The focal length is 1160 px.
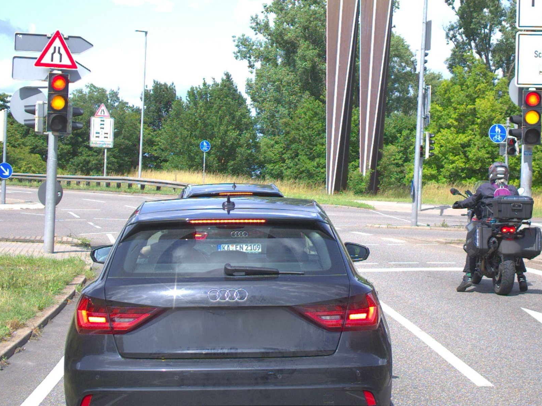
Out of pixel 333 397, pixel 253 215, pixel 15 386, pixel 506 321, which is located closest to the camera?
pixel 333 397

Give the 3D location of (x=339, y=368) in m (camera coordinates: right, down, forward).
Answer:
(0.33, 0.81, 5.69)

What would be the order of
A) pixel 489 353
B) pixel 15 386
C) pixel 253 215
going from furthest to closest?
pixel 489 353 > pixel 15 386 > pixel 253 215

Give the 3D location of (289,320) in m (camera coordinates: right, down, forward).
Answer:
(0.09, 0.58, 5.69)

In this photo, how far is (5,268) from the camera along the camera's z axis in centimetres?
1686

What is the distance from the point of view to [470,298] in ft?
48.2

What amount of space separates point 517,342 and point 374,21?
2139 inches

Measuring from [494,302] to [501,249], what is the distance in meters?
0.78

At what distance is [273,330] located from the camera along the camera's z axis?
5.74 m

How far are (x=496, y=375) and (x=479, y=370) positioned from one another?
0.77 ft

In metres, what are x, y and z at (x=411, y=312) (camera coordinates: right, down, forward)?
(1.58, 1.23, 13.09)

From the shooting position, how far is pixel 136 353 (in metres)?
5.77

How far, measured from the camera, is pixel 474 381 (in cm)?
879

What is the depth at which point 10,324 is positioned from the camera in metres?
10.8

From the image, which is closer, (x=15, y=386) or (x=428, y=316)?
(x=15, y=386)

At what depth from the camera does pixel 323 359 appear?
5753mm

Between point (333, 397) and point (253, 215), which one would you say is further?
point (253, 215)

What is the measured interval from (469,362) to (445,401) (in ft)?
5.58

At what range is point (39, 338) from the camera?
11.0 m

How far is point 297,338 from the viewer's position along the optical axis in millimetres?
5729

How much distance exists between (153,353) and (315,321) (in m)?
0.81

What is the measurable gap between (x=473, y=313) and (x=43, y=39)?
12.1 meters

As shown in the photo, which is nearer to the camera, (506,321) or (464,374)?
(464,374)
